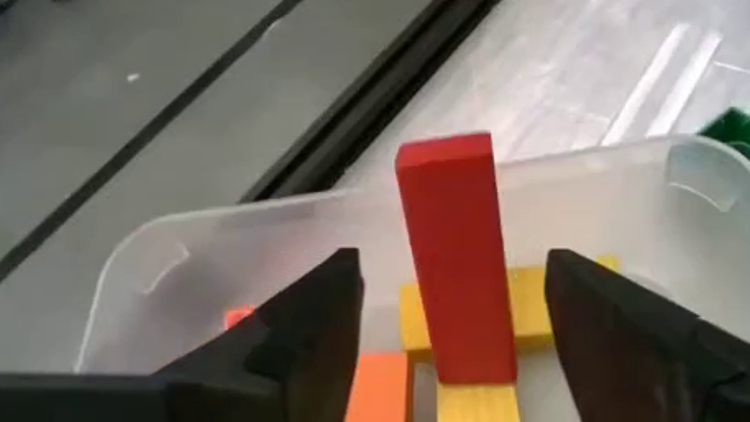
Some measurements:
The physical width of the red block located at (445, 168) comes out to 1.0 inches.
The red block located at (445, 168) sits 5.3 inches from the camera.
